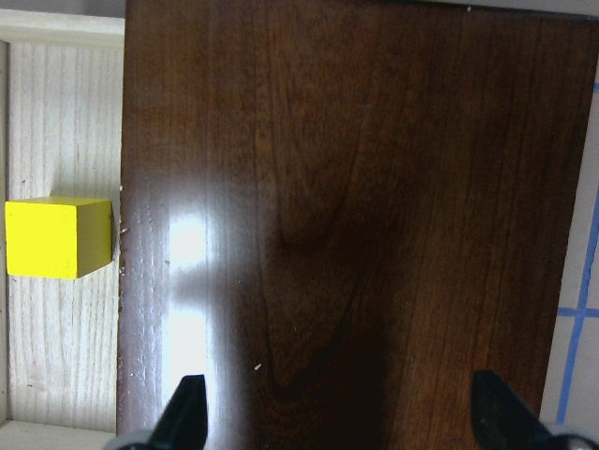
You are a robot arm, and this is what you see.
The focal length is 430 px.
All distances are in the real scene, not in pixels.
dist the spot at (440, 141) to the spot at (549, 316): 12.3 centimeters.
camera range to the spot at (186, 248): 24.8 centimeters.
depth reading for the spot at (523, 406): 12.0 centimeters.
distance camera to the spot at (354, 198): 24.5 centimeters.
point-to-point distance the spot at (571, 126)–the spot at (523, 406): 18.3 centimeters.
the spot at (186, 248) distance from the spot at (355, 232): 9.7 centimeters.
sensor-to-spot at (571, 126) distance: 24.1 centimeters.
the spot at (355, 232) z-depth: 24.8 centimeters.
